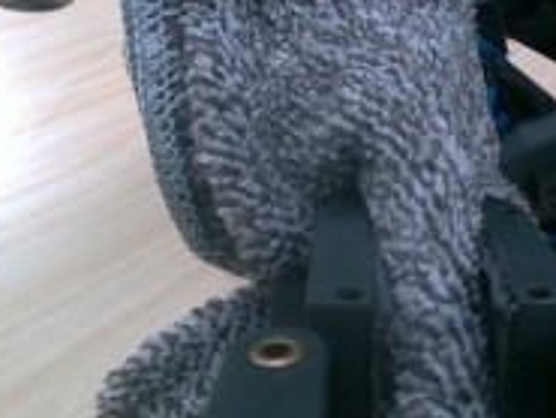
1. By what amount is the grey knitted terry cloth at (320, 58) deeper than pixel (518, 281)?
0.025 m.
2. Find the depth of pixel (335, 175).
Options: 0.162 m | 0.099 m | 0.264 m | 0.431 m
0.099 m
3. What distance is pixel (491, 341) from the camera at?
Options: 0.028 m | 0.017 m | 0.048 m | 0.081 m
0.081 m
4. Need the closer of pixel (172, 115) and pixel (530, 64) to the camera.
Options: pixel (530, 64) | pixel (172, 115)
pixel (172, 115)
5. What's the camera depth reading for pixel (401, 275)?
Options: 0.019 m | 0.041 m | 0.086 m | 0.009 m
0.086 m
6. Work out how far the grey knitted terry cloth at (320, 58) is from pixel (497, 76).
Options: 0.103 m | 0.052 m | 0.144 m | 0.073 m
0.103 m
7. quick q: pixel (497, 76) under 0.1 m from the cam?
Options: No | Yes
No
